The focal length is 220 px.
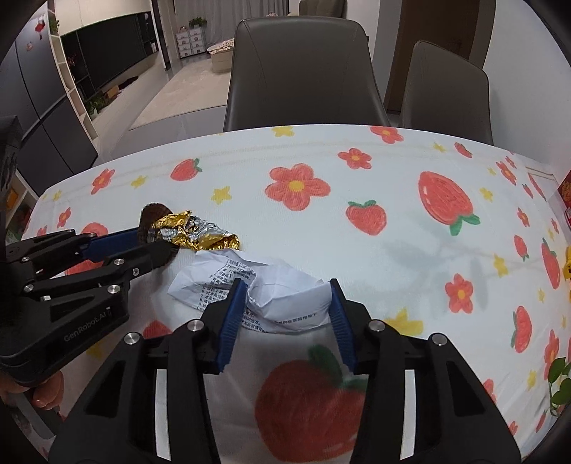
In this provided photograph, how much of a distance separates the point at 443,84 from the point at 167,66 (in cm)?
495.1

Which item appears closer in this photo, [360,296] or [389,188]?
[360,296]

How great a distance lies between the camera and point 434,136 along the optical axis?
0.246 meters

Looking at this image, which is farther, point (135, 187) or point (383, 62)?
point (383, 62)

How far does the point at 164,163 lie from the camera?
0.216 meters

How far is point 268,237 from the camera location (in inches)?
6.42

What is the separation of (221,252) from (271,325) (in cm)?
5.4

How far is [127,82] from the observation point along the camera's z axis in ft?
7.494

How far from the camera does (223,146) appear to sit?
22.6 centimetres

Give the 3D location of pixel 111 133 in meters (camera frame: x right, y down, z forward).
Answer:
(-2.033, -1.122, 1.782)

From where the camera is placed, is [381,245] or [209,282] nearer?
[209,282]

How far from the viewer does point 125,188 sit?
0.654 feet

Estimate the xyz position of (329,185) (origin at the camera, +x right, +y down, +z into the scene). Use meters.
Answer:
(0.040, -0.039, 0.190)

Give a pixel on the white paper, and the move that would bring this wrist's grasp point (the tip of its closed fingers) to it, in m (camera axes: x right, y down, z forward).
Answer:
(270,288), offset (-0.008, -0.009, -0.029)

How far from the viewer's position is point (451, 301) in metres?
0.128

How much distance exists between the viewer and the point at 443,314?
12.4cm

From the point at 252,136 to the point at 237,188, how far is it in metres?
0.082

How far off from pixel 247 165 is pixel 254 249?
9.2 cm
